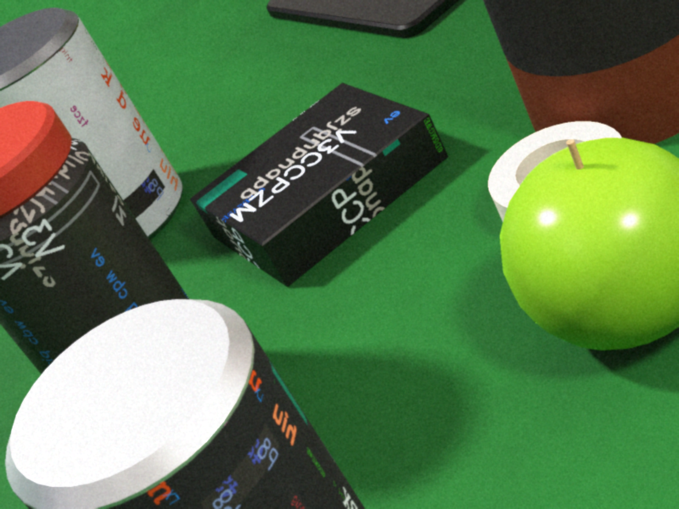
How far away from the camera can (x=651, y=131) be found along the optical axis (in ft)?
1.503

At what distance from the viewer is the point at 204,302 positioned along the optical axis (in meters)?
0.285

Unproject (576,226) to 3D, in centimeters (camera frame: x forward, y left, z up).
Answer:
(34.7, -7.1, 0.8)

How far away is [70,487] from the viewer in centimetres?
25.0

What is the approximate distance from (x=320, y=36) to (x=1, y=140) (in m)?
0.315

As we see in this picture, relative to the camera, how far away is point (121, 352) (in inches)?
11.08

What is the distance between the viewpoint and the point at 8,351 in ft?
1.804

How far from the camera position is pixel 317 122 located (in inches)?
21.20

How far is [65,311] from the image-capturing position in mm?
397

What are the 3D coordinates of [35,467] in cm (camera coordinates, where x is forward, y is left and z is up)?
(26.1, 6.9, -4.8)

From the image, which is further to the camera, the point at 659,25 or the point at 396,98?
the point at 396,98

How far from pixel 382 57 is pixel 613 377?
0.291m

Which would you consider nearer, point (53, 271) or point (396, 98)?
point (53, 271)

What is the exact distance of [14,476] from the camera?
0.869ft

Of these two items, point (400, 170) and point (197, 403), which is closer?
point (197, 403)

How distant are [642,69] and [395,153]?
4.40 inches

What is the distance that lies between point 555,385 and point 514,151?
117 millimetres

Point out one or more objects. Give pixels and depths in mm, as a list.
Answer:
- box (319, 180): 498 mm
